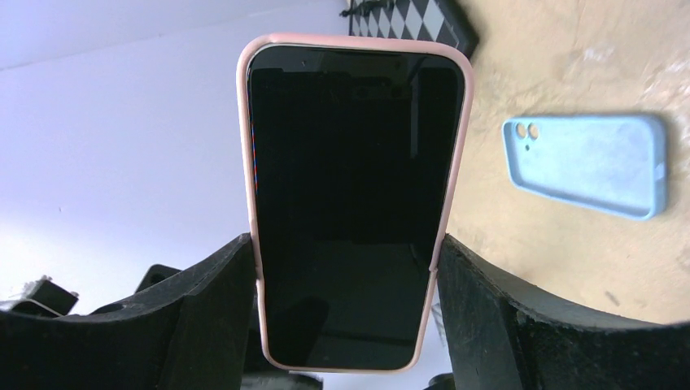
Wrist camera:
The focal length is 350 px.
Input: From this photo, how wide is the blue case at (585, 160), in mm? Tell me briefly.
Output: Roughly 78 millimeters.
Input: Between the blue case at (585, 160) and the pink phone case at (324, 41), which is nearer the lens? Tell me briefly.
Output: The pink phone case, by the look of it.
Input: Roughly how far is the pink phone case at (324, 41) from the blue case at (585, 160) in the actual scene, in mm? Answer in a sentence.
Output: The distance is about 273 millimeters.
